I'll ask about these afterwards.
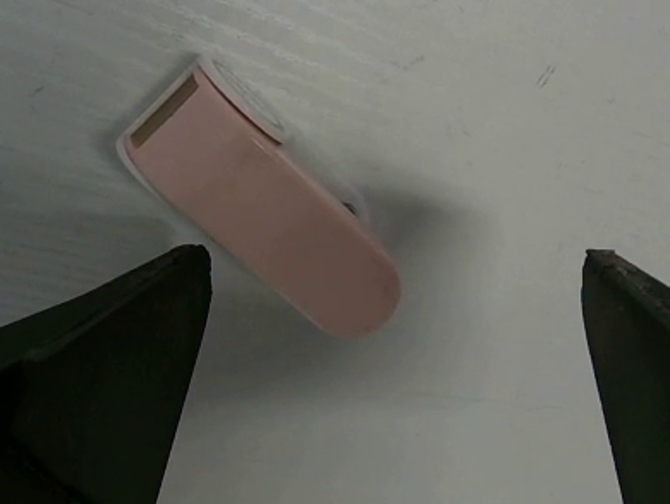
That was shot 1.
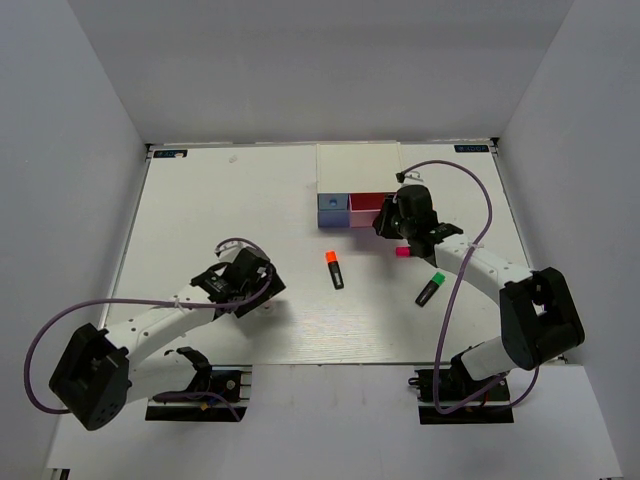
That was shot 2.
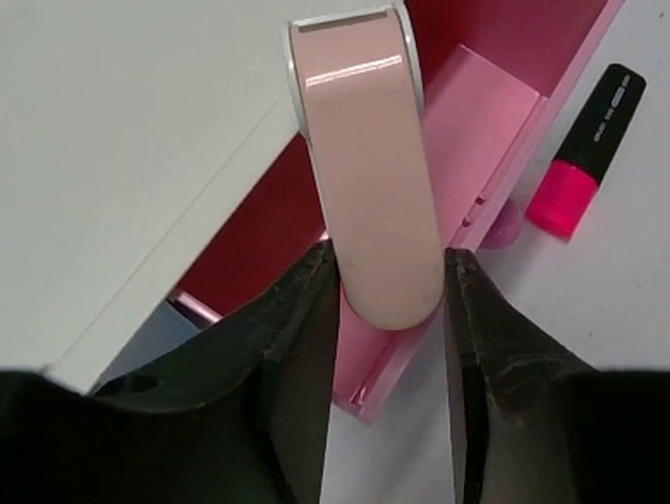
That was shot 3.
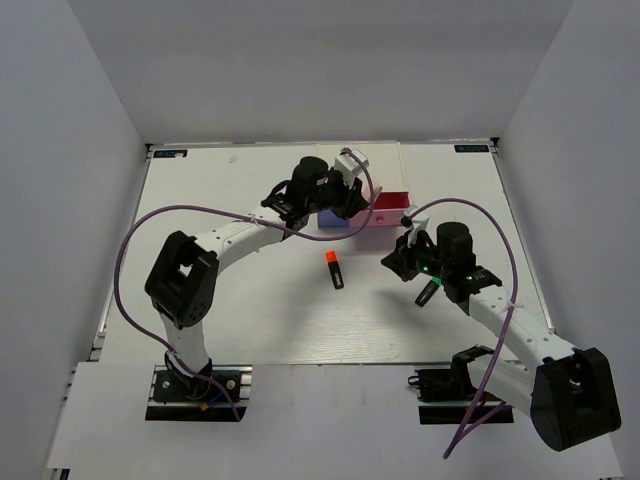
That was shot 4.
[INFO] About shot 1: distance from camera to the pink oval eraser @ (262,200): 5 inches.
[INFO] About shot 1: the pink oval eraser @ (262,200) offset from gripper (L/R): Left by 1 inch.
